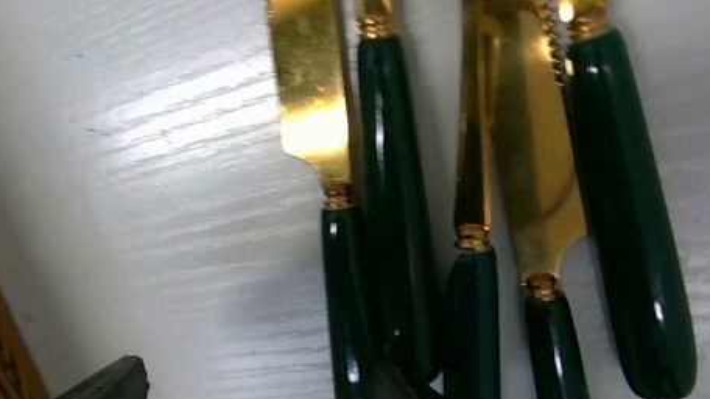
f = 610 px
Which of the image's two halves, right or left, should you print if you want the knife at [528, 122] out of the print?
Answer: Left
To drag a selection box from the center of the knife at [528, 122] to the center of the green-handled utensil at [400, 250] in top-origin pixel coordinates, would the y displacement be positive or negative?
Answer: Positive
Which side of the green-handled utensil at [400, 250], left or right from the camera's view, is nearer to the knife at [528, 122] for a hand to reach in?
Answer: Right
